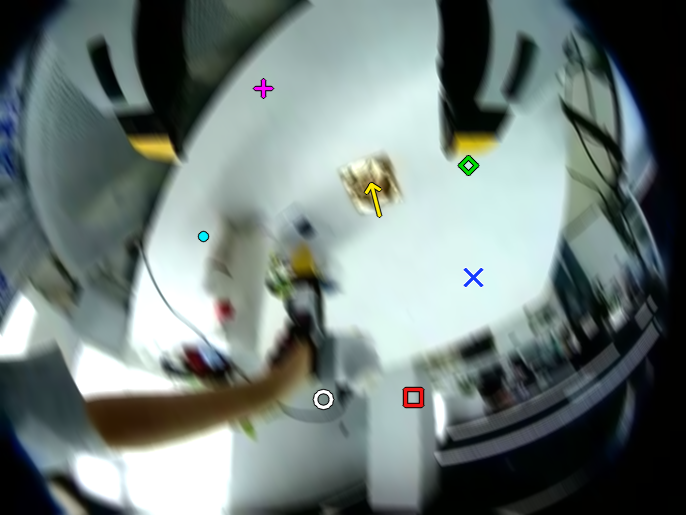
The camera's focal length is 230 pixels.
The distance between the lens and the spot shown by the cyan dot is 32.8 centimeters.
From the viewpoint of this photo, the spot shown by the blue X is 42.5 centimeters away.
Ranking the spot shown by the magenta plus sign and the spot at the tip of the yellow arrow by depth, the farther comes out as the spot at the tip of the yellow arrow.
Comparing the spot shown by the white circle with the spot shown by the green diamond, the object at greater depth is the spot shown by the white circle.
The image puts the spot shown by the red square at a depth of 203.8 centimeters.
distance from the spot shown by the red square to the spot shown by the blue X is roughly 239.4 centimeters
